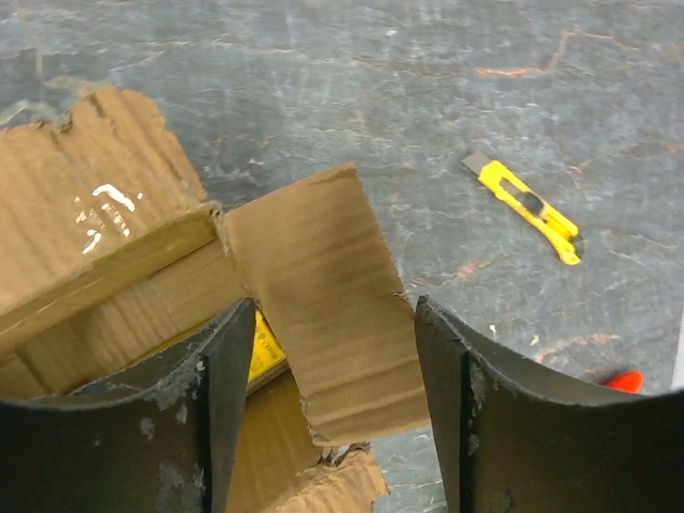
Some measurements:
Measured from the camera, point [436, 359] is 0.121m away.
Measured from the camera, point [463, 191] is 0.348m away.
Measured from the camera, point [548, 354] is 0.379m away.
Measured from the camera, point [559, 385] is 0.074m away.
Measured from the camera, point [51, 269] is 0.143m away.
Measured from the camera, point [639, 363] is 0.414m away.
